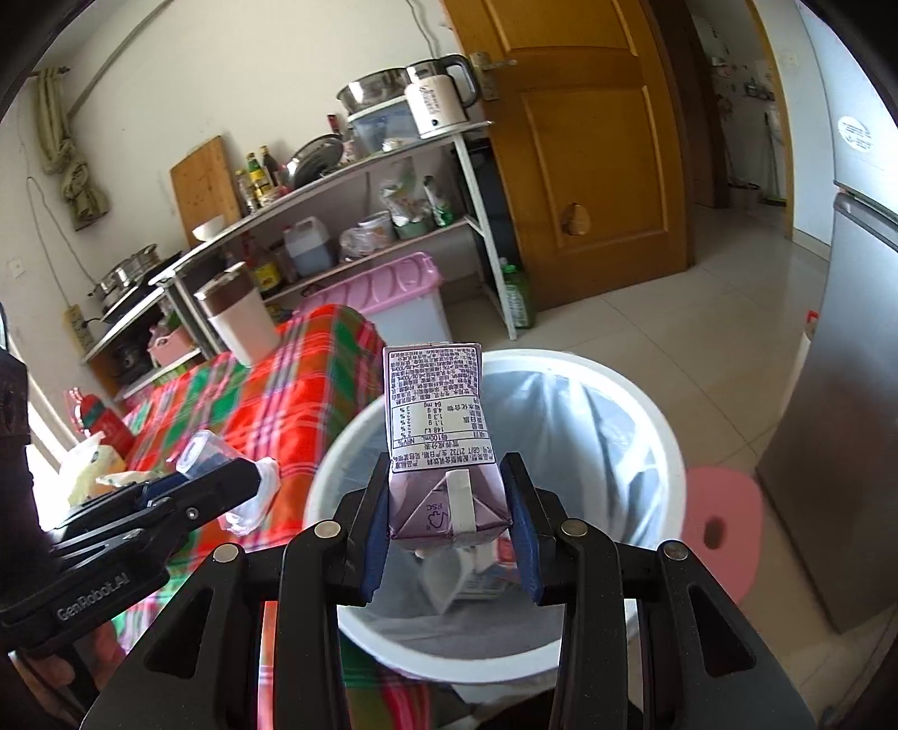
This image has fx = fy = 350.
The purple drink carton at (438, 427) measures 32 mm across.
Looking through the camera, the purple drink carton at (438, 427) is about 107 mm away.
